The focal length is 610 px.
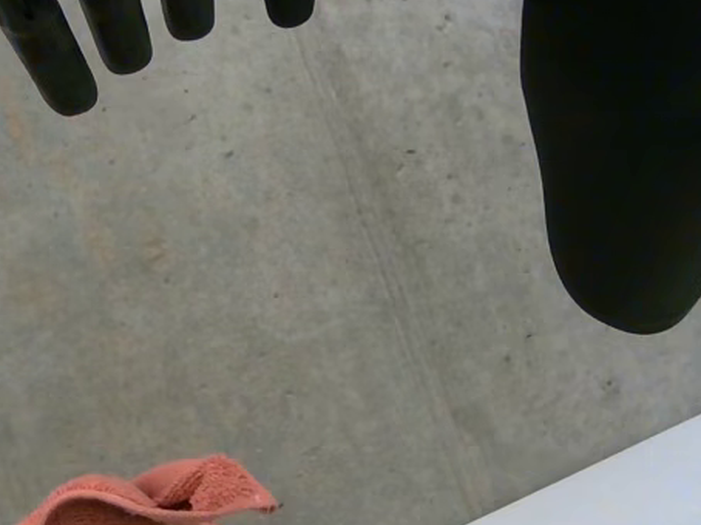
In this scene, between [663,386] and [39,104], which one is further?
[663,386]

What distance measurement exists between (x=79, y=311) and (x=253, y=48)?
1.189 ft

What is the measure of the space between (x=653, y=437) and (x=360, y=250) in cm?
42.3

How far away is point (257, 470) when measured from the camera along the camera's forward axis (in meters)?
0.67

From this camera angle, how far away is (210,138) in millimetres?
683

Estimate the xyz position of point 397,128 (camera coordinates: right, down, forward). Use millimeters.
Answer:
(56, -163, 738)

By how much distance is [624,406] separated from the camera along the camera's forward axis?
77.8cm

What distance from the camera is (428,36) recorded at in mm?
758

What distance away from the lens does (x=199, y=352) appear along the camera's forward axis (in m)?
0.66

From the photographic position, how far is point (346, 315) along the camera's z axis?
2.313 feet

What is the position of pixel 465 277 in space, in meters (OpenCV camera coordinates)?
(0.136, 0.017, 0.743)

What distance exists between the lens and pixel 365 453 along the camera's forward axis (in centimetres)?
69.7

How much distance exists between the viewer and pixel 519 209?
2.516ft

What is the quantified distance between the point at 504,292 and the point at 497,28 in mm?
338

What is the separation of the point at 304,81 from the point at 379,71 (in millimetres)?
94

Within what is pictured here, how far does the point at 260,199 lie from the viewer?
0.69m

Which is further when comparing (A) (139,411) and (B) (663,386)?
(B) (663,386)

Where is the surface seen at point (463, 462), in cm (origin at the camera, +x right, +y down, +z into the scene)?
(12.9, 23.0, 72.4)

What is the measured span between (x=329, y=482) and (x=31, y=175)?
47.3 cm

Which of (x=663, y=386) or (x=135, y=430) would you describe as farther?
(x=663, y=386)

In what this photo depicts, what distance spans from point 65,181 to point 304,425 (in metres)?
0.38
